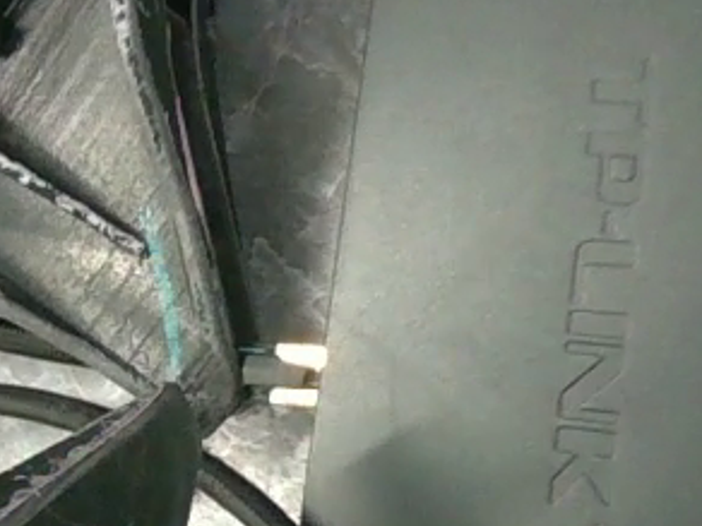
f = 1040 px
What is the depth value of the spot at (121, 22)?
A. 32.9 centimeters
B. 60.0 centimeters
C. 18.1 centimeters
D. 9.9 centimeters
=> C.
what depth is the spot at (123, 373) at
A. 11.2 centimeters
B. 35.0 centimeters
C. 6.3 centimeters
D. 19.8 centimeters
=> D.
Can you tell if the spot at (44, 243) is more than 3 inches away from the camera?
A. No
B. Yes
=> B.
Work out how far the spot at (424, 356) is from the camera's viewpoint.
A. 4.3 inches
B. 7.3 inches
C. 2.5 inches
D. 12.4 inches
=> B.
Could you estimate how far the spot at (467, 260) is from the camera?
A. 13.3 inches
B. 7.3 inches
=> B.
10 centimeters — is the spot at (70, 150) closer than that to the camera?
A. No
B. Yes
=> A.
